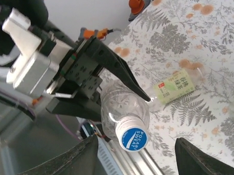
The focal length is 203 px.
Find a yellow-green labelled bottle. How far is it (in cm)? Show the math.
Location: (174, 86)
Endpoints: (168, 77), (179, 97)
Apparent size = √((179 - 168)² + (97 - 77)²) = 23 px
Actual size ≈ 6.1 cm
Distance = focal length × actual size / apparent size = 203 × 6.1 / 23 = 53.8 cm
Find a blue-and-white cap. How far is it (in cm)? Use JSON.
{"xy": [131, 138], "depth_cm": 19.5}
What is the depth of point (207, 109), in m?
0.521
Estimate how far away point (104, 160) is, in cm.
60.8
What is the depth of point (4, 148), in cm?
86.1
